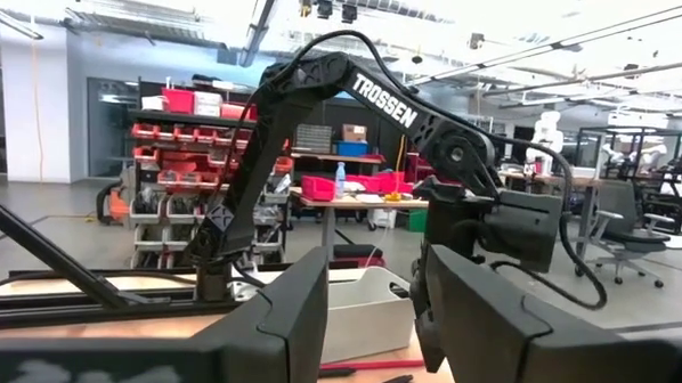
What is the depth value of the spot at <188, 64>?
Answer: 200.4 inches
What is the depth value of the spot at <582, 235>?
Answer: 139.8 inches
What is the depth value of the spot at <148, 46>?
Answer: 194.3 inches
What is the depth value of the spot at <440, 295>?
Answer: 3.6 inches
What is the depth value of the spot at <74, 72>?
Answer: 184.8 inches
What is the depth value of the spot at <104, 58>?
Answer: 189.0 inches
